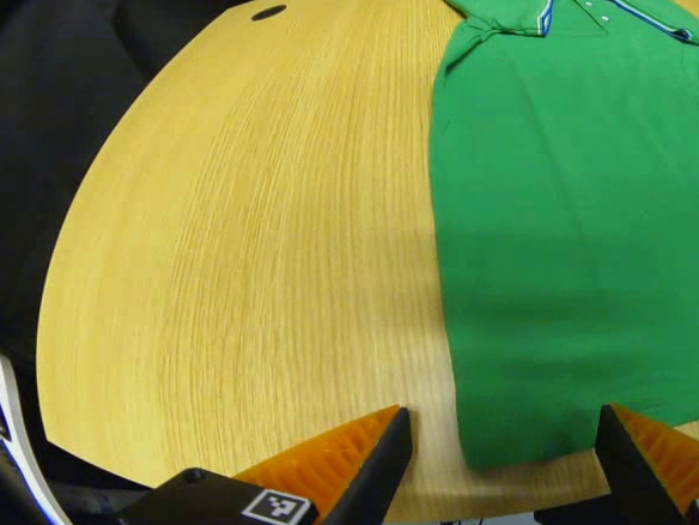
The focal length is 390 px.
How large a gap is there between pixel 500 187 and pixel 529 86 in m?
0.106

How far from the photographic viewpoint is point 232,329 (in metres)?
0.196

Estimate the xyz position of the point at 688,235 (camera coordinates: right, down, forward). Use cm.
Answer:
(16.7, -1.7, 13.6)

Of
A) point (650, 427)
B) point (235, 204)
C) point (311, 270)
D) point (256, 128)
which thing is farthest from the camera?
point (256, 128)

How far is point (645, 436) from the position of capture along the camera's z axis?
8.3cm

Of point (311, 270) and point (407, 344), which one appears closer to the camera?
point (407, 344)

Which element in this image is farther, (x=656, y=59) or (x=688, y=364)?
(x=656, y=59)

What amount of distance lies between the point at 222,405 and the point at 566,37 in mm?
393

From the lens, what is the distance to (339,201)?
0.695ft

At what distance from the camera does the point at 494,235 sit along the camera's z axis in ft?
0.563

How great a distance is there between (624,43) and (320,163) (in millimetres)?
288

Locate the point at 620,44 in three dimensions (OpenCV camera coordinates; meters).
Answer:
(0.210, -0.227, 0.223)

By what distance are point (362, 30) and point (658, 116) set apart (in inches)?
11.71

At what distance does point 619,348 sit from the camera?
12.9 cm

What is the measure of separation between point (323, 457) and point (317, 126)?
22.4cm

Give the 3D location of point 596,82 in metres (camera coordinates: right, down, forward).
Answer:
(0.161, -0.153, 0.204)

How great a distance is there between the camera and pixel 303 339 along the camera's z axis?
0.593 ft

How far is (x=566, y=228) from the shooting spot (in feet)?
0.527

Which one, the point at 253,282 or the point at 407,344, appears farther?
the point at 253,282

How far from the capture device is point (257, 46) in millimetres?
372

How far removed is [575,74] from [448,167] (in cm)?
14.1

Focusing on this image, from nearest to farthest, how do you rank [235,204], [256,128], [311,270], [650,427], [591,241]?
[650,427], [591,241], [311,270], [235,204], [256,128]

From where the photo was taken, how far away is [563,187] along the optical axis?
0.563 feet
